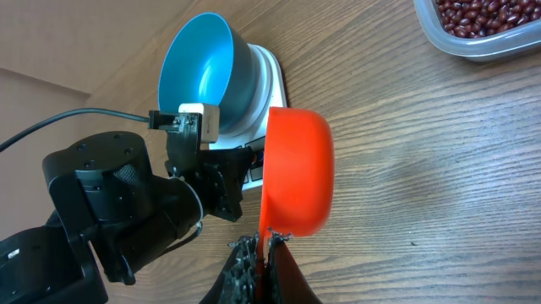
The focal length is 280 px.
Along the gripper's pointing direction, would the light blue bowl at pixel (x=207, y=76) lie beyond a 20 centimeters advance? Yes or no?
Yes.
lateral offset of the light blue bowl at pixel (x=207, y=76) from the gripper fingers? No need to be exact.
0.10 meters left.
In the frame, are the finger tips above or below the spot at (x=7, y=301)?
Above.
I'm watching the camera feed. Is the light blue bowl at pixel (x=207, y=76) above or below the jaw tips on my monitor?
Above.
